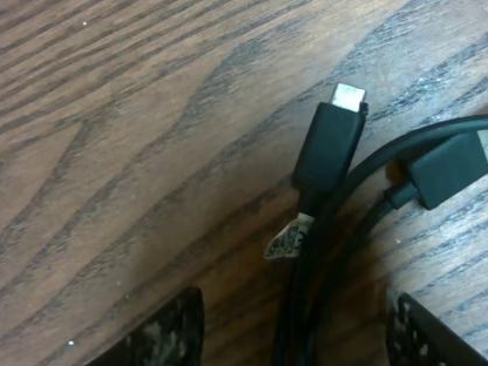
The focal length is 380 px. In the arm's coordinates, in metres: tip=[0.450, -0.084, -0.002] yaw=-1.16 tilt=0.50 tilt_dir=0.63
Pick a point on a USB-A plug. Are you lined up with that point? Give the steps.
USB-A plug: pixel (454, 166)
Where the gripper would land: (297, 306)
Gap right in the picture ≈ 0.038 m
Gap up in the picture ≈ 0.036 m
Picture right, in the arm's axes = (cos(yaw), sin(yaw)) = (cos(-1.16), sin(-1.16)) = (0.399, -0.917)
Picture up, in the arm's axes = (-sin(yaw), cos(yaw)) = (0.917, 0.399)
Move = gap right × picture right + gap up × picture up = 0.038 × (0.399, -0.917) + 0.036 × (0.917, 0.399) = (0.048, -0.020) m
New position = tip + move = (0.450, -0.084) + (0.048, -0.020) = (0.498, -0.104) m
Length of the move = √(0.048² + (-0.020)²) = 0.052 m
Lined up (within 0.02 m)? 0.052 ≥ 0.02, so no
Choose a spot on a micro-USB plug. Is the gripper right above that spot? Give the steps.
Micro-USB plug: pixel (329, 148)
Where the gripper would land: (297, 306)
Gap right in the picture ≈ 0.008 m
Gap up in the picture ≈ 0.040 m
Picture right, in the arm's axes = (cos(yaw), sin(yaw)) = (cos(-1.16), sin(-1.16)) = (0.399, -0.917)
Picture up, in the arm's axes = (-sin(yaw), cos(yaw)) = (0.917, 0.399)
Move = gap right × picture right + gap up × picture up = 0.008 × (0.399, -0.917) + 0.040 × (0.917, 0.399) = (0.040, 0.009) m
New position = tip + move = (0.450, -0.084) + (0.040, 0.009) = (0.490, -0.075) m
Length of the move = √(0.040² + 0.009²) = 0.041 m
Lined up (within 0.02 m)? 0.041 ≥ 0.02, so no
